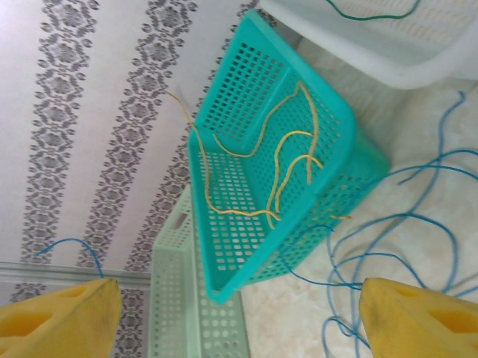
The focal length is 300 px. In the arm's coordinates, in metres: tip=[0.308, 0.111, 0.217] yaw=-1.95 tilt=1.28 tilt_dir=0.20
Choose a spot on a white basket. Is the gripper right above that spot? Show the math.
White basket: pixel (390, 55)
Where the gripper would land: right of the image
Gap right in the image ≈ 0.016 m (as if seen from straight overhead; perspective puts the point's pixel left of the landing spot)
Gap up in the image ≈ 0.163 m
Image right, in the arm's axes = (cos(yaw), sin(yaw)) = (cos(-1.95), sin(-1.95)) = (-0.370, -0.929)
Image up, in the arm's axes = (-sin(yaw), cos(yaw)) = (0.929, -0.370)
Move = gap right × image right + gap up × image up = 0.016 × (-0.370, -0.929) + 0.163 × (0.929, -0.370) = (0.146, -0.075) m
New position = tip + move = (0.308, 0.111) + (0.146, -0.075) = (0.454, 0.036) m
Length of the move = √(0.146² + (-0.075)²) = 0.164 m
Lined up (within 0.02 m)? 0.164 ≥ 0.02, so no
